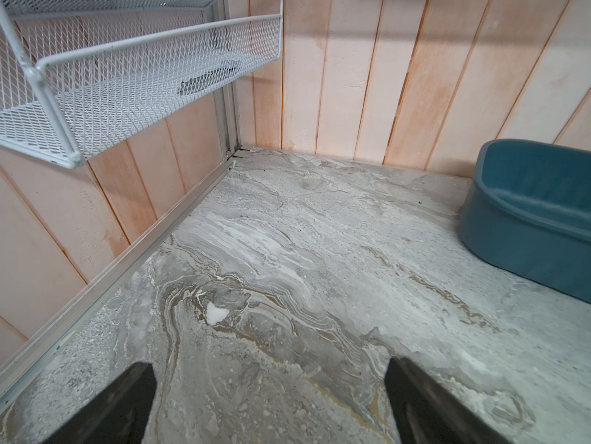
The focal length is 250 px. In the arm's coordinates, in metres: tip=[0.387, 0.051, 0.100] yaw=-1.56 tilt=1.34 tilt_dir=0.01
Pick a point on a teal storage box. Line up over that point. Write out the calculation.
Teal storage box: pixel (546, 221)
Where the gripper would land: (274, 436)
Gap right in the picture ≈ 0.221 m
Gap up in the picture ≈ 0.113 m
Picture right, in the arm's axes = (cos(yaw), sin(yaw)) = (cos(-1.56), sin(-1.56)) = (0.011, -1.000)
Picture up, in the arm's axes = (-sin(yaw), cos(yaw)) = (1.000, 0.011)
Move = gap right × picture right + gap up × picture up = 0.221 × (0.011, -1.000) + 0.113 × (1.000, 0.011) = (0.115, -0.220) m
New position = tip + move = (0.387, 0.051) + (0.115, -0.220) = (0.502, -0.169) m
Length of the move = √(0.115² + (-0.220)²) = 0.248 m
Lined up to begin with (within 0.02 m)? 0.248 ≥ 0.02, so no
